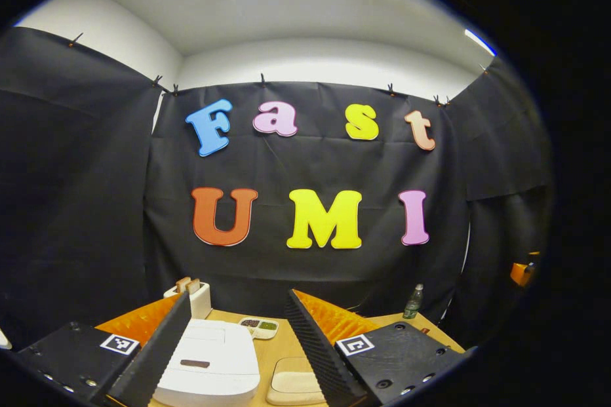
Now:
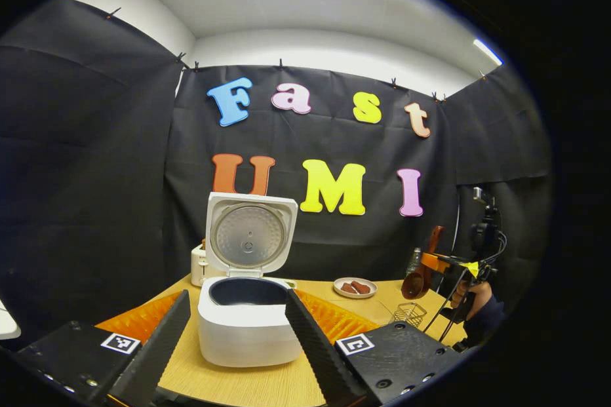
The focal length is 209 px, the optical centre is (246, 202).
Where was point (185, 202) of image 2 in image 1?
[166, 239]
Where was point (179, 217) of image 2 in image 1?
[162, 252]
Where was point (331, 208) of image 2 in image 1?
[322, 243]
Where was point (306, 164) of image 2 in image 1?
[293, 194]
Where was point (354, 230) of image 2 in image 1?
[350, 265]
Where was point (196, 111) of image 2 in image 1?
[175, 140]
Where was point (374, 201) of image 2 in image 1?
[373, 231]
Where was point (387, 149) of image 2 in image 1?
[386, 169]
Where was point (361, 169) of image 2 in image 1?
[357, 196]
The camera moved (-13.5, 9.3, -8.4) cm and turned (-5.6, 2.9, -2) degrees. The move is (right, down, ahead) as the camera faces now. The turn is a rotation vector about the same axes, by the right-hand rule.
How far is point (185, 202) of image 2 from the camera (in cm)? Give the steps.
Match in image 1: (166, 239)
Lens distortion: too large to triangulate
Estimated depth ≈ 103.5 cm
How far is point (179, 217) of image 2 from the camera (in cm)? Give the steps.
Match in image 1: (162, 252)
Lens distortion: too large to triangulate
Estimated depth ≈ 104.9 cm
